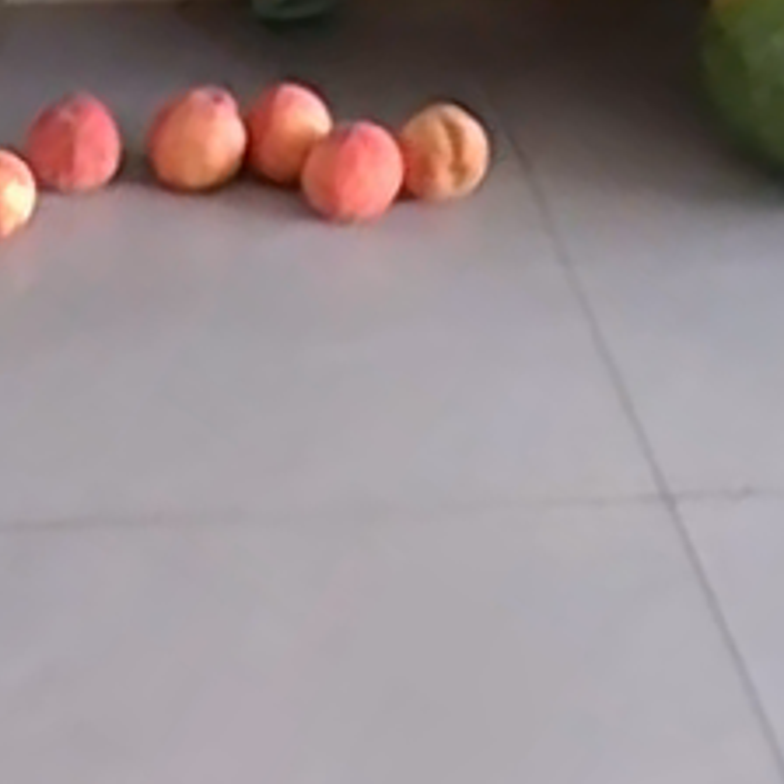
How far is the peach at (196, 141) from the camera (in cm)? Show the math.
Endpoints: (196, 87), (196, 194)
True span: about 8.8 cm
Apparent span = 194 - 87 = 107 px
Focal length: about 1980 px
Distance from the camera = focal length * true span / apparent span = 1980 * 8.8 / 107 = 162.8 cm
